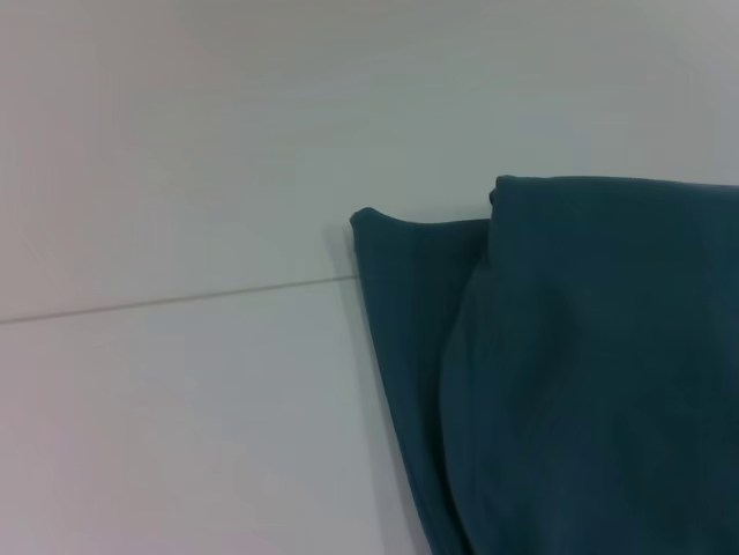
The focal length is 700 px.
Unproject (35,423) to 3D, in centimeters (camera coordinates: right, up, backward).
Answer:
(-11.1, -4.8, -24.3)

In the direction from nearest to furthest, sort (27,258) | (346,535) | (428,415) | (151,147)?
(346,535) < (428,415) < (27,258) < (151,147)

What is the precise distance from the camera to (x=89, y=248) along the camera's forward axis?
31.1 cm

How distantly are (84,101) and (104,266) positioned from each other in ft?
0.484

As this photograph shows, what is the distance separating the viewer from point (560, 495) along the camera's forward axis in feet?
0.744

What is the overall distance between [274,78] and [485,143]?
139 millimetres

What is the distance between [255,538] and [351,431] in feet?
0.159

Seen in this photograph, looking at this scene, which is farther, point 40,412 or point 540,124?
point 540,124

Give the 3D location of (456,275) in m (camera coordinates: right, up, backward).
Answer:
(0.041, 0.003, -0.302)

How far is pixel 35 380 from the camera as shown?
25.6cm

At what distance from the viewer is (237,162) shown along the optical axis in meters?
0.363

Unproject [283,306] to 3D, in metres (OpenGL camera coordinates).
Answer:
(-0.032, -0.010, -0.288)

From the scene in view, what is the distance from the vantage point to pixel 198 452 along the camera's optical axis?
23.6cm

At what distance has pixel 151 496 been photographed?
0.224m

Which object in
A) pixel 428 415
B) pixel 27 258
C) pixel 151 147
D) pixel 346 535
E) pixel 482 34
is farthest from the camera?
pixel 482 34

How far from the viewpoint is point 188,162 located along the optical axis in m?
0.362

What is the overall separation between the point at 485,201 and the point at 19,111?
0.854ft

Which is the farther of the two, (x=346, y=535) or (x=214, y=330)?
(x=214, y=330)

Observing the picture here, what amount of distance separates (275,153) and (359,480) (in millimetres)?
198

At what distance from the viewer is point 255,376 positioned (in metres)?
0.261

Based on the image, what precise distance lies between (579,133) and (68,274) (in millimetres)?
273

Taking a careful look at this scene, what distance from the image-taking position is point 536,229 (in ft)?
1.029

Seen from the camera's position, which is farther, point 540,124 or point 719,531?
point 540,124
